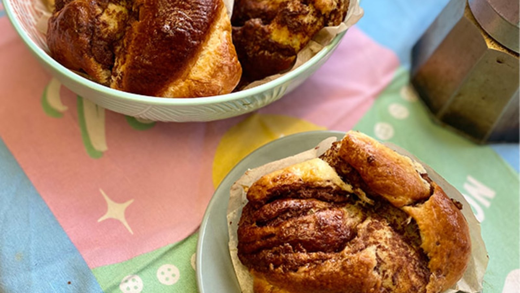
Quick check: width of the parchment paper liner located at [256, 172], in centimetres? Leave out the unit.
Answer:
12.0
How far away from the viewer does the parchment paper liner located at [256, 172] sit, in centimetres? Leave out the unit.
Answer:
33.7
